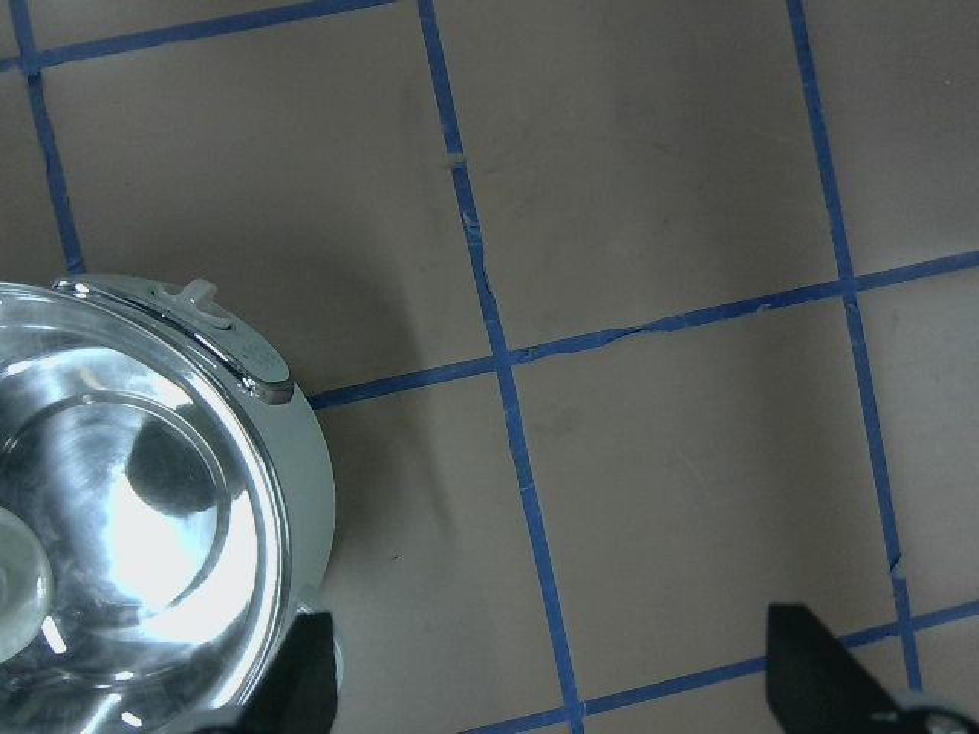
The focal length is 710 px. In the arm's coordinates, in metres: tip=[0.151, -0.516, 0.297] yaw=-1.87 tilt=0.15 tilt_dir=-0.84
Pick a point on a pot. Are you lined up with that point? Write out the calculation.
Pot: pixel (299, 488)
Spot straight below the gripper: (478, 464)
Error right in the image ≈ -0.094 m
Error up in the image ≈ 0.002 m
Image right, in the arm's axes = (cos(yaw), sin(yaw)) = (cos(-1.87), sin(-1.87)) = (-0.295, -0.956)
Image up, in the arm's axes = (-sin(yaw), cos(yaw)) = (0.956, -0.295)
Move = error right × image right + error up × image up = -0.094 × (-0.295, -0.956) + 0.002 × (0.956, -0.295) = (0.030, 0.089) m
New position = tip + move = (0.151, -0.516) + (0.030, 0.089) = (0.181, -0.427) m
Length of the move = √(0.030² + 0.089²) = 0.094 m
Lined up (within 0.02 m)? 0.094 ≥ 0.02, so no
